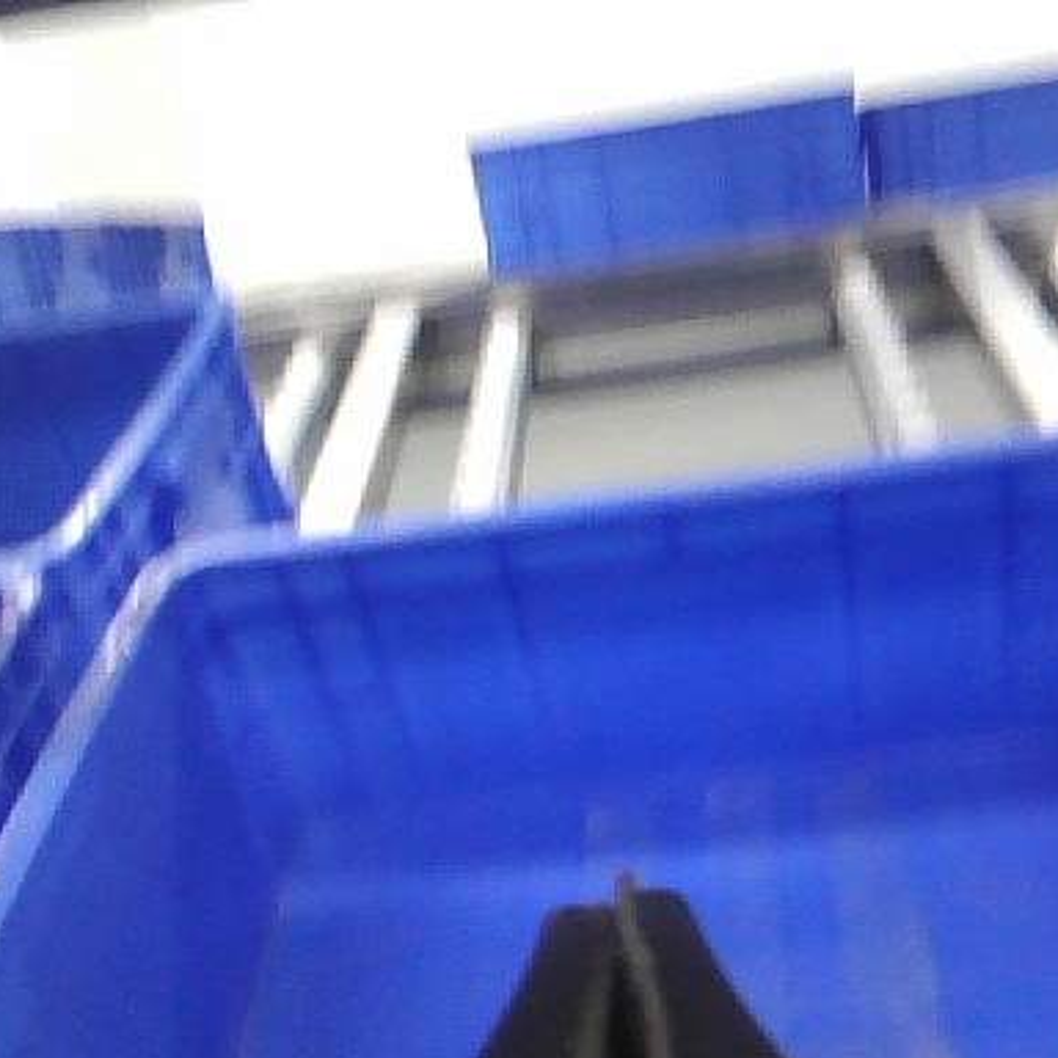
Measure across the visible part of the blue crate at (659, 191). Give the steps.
True span ≈ 41.9 cm
Opposite edges: (483, 216), (859, 159)
Span in pixels = √((859 - 483)² + (216 - 159)²) = 380 px
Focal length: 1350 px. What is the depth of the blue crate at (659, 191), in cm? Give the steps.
Depth = focal length × true span / span in pixels = 1350 × 41.9 / 380 = 148.9 cm
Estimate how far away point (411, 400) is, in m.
1.143
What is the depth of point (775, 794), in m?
0.615
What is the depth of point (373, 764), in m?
0.623
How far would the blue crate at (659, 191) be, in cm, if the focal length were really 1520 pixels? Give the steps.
Depth = focal length × true span / span in pixels = 1520 × 41.9 / 380 = 167.6 cm
